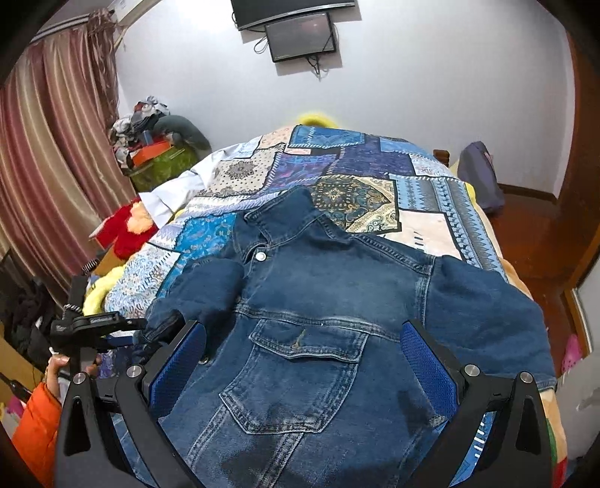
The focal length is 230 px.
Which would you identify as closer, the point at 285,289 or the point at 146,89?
the point at 285,289

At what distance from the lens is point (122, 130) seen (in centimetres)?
130.7

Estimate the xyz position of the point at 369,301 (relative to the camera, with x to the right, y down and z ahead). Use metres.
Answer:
(0.080, 0.058, 0.261)

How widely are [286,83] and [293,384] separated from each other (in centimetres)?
160.2

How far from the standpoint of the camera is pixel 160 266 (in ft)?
1.51

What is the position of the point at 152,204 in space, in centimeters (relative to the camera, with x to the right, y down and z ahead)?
(-51.6, -16.7, 66.5)

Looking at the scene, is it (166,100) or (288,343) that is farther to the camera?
(166,100)

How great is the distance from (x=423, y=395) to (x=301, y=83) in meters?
1.61

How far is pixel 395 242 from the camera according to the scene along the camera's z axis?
309mm

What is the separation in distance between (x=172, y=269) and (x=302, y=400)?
0.43m

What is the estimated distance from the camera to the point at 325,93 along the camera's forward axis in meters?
1.22

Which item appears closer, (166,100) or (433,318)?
(433,318)

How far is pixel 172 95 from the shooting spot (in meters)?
1.33

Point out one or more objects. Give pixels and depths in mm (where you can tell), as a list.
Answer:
- red plush [128,228]: 596 mm
- patchwork bedspread [337,165]: 539 mm
- blue denim jacket [323,300]: 282 mm
- screen [300,35]
- wooden floor [532,240]
- yellow blanket [97,289]

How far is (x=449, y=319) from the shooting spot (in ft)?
0.66

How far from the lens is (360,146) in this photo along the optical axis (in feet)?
2.10

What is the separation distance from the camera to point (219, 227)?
0.52 meters

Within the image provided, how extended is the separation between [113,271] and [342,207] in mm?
557
